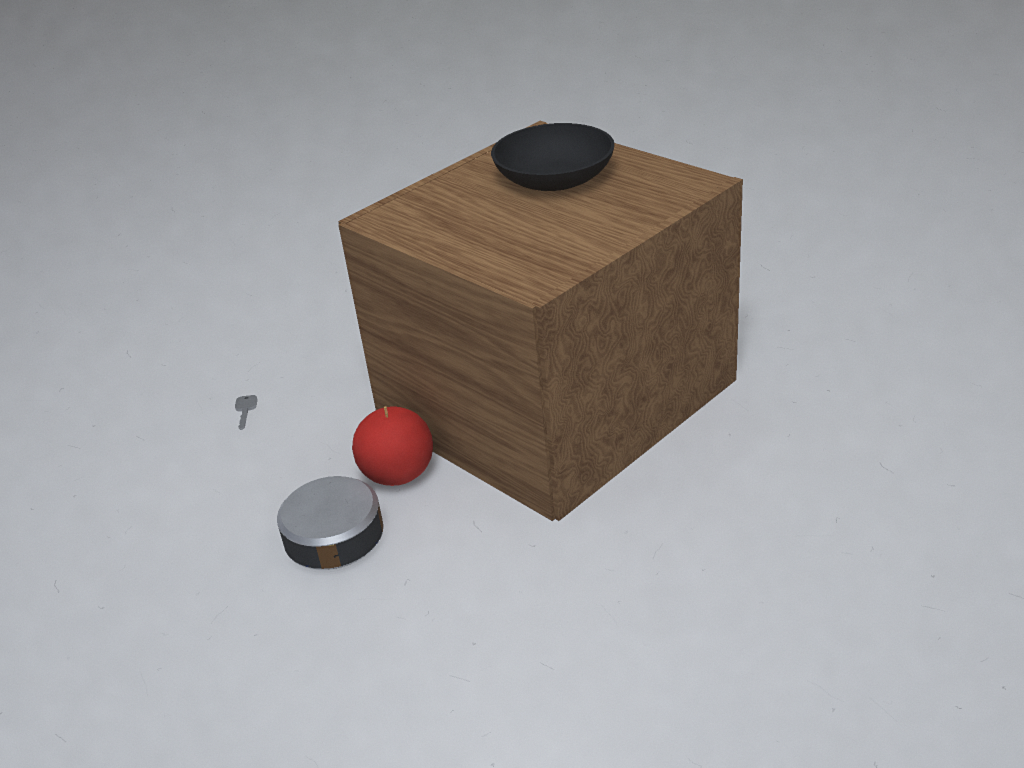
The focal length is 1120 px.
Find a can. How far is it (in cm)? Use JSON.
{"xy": [330, 522], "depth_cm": 91.3}
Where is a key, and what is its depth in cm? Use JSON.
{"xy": [244, 407], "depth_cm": 111.1}
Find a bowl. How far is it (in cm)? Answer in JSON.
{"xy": [553, 155], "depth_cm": 101.7}
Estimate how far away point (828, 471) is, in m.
0.961
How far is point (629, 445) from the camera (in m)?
0.980
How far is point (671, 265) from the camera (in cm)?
92.5
